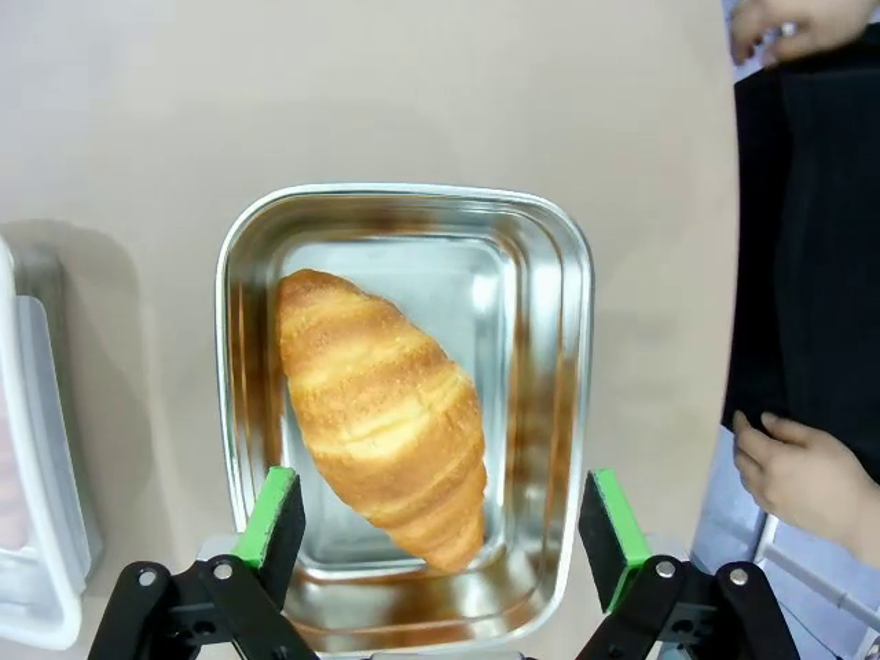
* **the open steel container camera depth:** 7 inches
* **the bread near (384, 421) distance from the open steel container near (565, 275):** 3 inches
